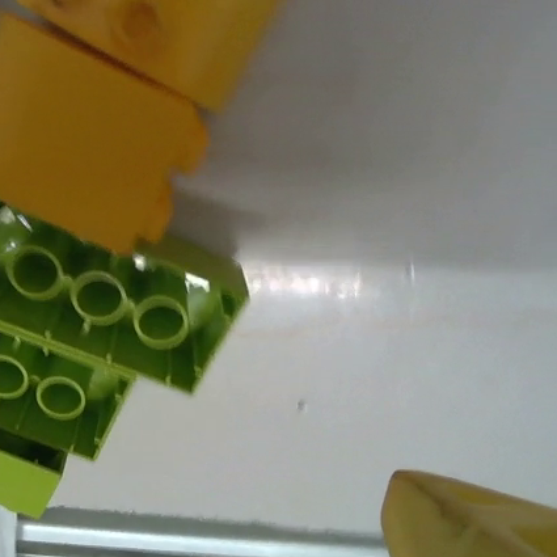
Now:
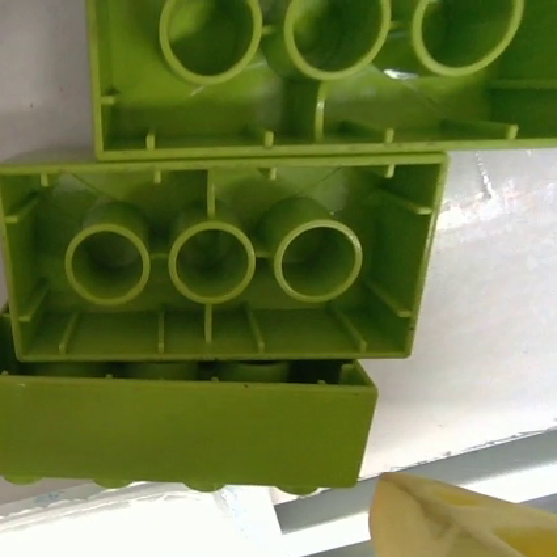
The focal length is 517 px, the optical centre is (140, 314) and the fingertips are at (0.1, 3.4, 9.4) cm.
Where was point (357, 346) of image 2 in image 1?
[69, 446]
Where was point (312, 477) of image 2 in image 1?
[16, 506]
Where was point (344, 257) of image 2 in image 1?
[79, 400]
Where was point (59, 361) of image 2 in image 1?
out of view
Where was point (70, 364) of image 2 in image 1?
out of view
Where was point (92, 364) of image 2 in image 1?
out of view
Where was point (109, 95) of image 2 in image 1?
out of view
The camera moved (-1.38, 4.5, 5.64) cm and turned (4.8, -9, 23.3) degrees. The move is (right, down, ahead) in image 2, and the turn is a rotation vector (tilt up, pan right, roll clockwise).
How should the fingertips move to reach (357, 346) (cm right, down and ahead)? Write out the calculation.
Match in image 1: (69, 446)
Lens distortion: small
Corrected for the turn = (69, 446) rotated by (-4.8, 9, -23.3) degrees = (216, 493)
Disparity in y = 493 - 346 = 147 px
Pixels from centre = 493 - 314 = 179 px
Depth = (focal length * move down - pixels from centre * move ahead) / disparity = (517 * 4.5 - 179 * 5.64) / 147 = (2326.5 - 1009.56) / 147 = 1316.94 / 147 = 9.0 cm
Right of the camera = (x - centre x) * depth / focal length = (357 - 140) * 9.0 / 517 = 3.8 cm
Down from the camera = (y - centre y) * depth / focal length = (346 - 314) * 9.0 / 517 = 0.6 cm
From the fingertips = (right, down, depth) - fingertips = (3.8, 0.6, 9.0) - (0.1, 3.4, 9.4) = (3.7, -2.8, -0.4) cm
Between the fingers? no
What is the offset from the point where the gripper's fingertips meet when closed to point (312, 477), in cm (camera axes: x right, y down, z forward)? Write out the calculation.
Match in image 1: (16, 506)
Lens distortion: small
Corrected for the turn = (16, 506) rotated by (-4.8, 9, -23.3) degrees = (190, 571)
Disparity in x = 190 - 312 = -122 px
Pixels from centre = 190 - 140 = 50 px
Depth = (focal length * move right - pixels from centre * move ahead) / disparity = (517 * (-1.38) - 50 * 5.64) / (-122) = (-713.46 - 282) / (-122) = -995.46 / (-122) = 8.2 cm
Right of the camera = (x - centre x) * depth / focal length = (312 - 140) * 8.2 / 517 = 2.7 cm
Down from the camera = (y - centre y) * depth / focal length = (477 - 314) * 8.2 / 517 = 2.6 cm
From the fingertips = (right, down, depth) - fingertips = (2.7, 2.6, 8.2) - (0.1, 3.4, 9.4) = (2.6, -0.8, -1.2) cm
Between the fingers? maybe
